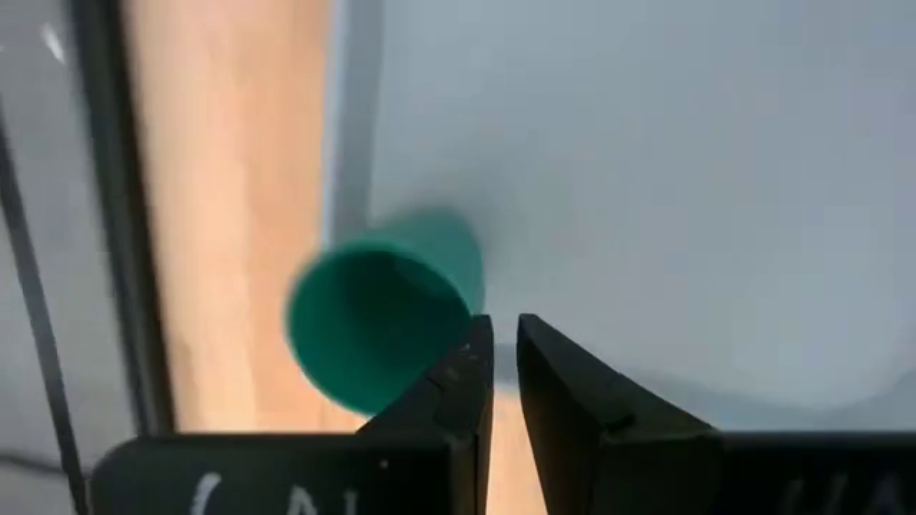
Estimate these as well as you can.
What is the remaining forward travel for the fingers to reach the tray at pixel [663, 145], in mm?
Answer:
128 mm.
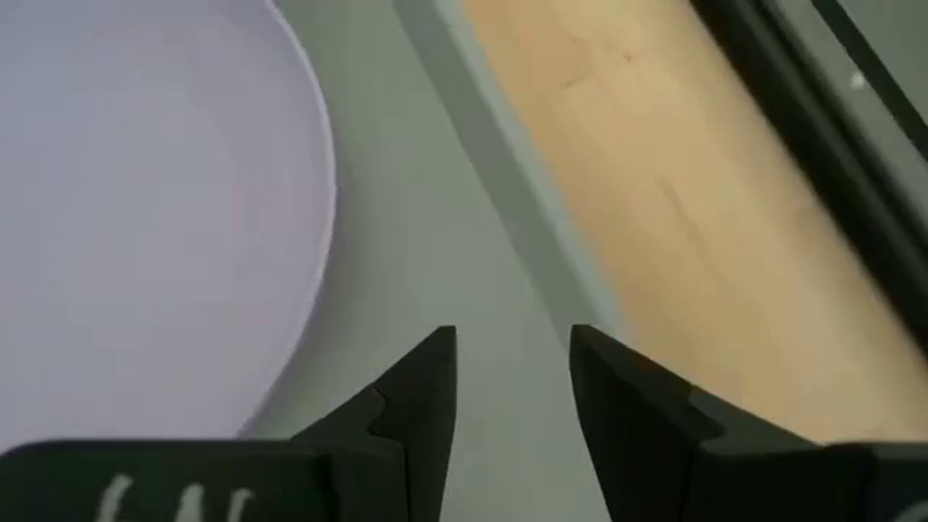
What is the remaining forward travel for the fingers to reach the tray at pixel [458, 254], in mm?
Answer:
95 mm.
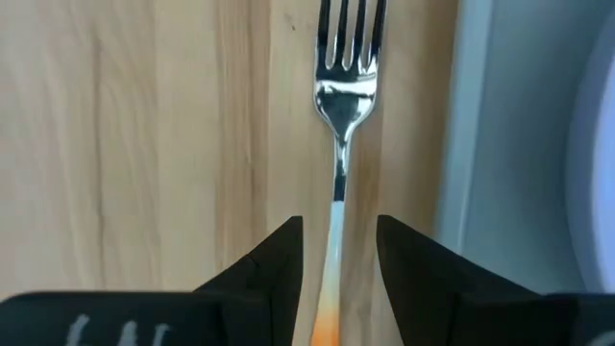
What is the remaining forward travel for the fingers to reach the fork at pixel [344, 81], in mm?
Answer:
42 mm.
